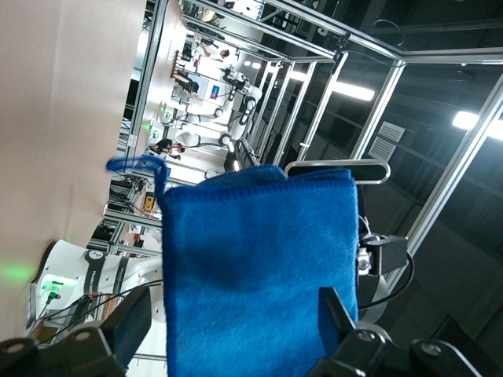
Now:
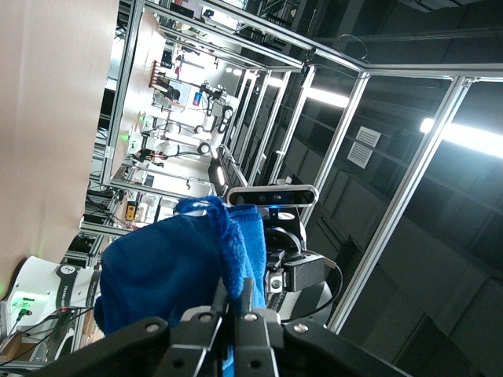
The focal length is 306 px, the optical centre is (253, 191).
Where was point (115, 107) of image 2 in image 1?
[139, 96]
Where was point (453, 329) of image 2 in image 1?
[481, 334]
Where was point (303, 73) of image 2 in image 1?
[336, 60]
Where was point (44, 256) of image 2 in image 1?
[71, 240]
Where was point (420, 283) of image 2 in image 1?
[445, 284]
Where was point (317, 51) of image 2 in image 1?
[351, 37]
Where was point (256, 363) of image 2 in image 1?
on the gripper
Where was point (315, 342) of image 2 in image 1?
on the gripper
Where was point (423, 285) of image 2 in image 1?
[448, 286]
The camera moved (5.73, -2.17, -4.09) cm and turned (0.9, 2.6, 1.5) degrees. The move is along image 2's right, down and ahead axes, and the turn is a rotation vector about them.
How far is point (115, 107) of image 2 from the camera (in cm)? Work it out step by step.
Match in image 1: (139, 96)
Lens distortion: small
Corrected for the turn = (139, 96) rotated by (-0.9, -2.6, -1.5) degrees = (121, 103)
Shift in x = 121 - 115 = 6 px, too small to triangulate
Depth by eye: about 209.4 cm
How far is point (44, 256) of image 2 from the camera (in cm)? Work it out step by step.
Match in image 1: (71, 240)
Lens distortion: small
Corrected for the turn = (71, 240) rotated by (-0.9, -2.6, -1.5) degrees = (53, 252)
Shift in x = 53 - 44 = 9 px, too small to triangulate
Depth by eye: about 105.1 cm
